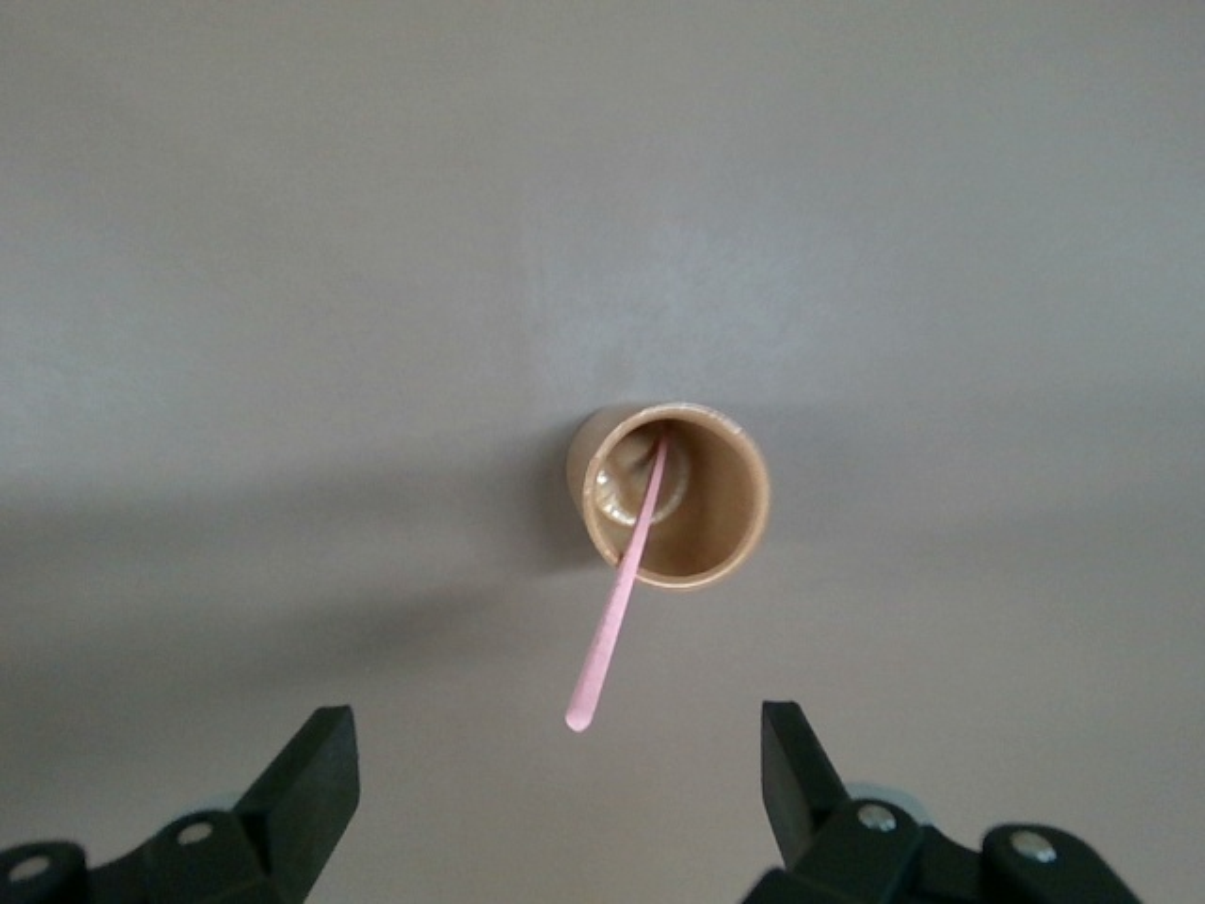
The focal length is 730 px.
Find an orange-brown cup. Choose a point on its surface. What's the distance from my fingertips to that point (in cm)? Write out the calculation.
Where the fingertips would meet: pixel (559, 720), depth: about 16.4 cm
Orange-brown cup: pixel (712, 500), depth: about 37.3 cm
Forward = object depth - fingertip depth = 37.3 - 16.4 = 20.9 cm
Right of the fingertips: about 6.5 cm
Down from the fingertips: about -3.7 cm
Distance = sqrt(forward^2 + right^2 + down^2) = sqrt(20.9^2 + 6.5^2 + (-3.7)^2) = 22.2 cm
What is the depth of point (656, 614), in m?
0.437
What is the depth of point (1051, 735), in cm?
46.8
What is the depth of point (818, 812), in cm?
11.3
